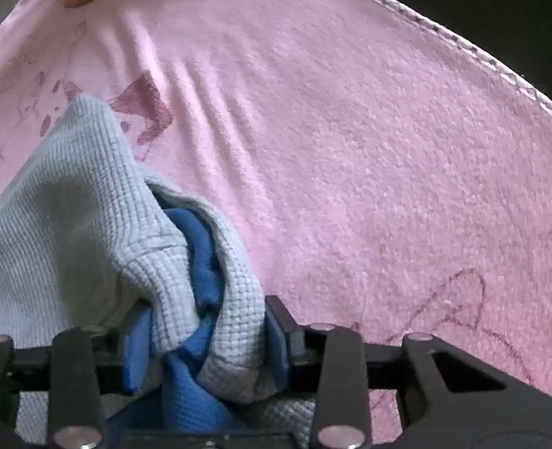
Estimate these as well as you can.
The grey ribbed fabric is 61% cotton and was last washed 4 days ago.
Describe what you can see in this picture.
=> A black gripper is at a bunched-up piece of grey ribbed fabric with blue fabric in its folds, lying on a pink cloth with a pale stitched edge.
Can you tell how far pixel (507, 187) is from the camera in cm?
=> 14.9 centimetres
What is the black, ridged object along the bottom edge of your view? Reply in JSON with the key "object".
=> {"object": "gripper"}
How long would a straight line from the pink towel @ (354, 147) to the garment @ (81, 232) be in cm?
=> 11.6 centimetres
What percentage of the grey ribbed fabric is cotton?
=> 61% cotton
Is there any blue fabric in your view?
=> Yes, there is blue fabric in view.
Compute the depth of the garment @ (81, 232) in camera coordinates. [cm]
=> 16.8 centimetres
How far into the scene is pixel (371, 84), counting from the camera in cm?
=> 18.8 centimetres
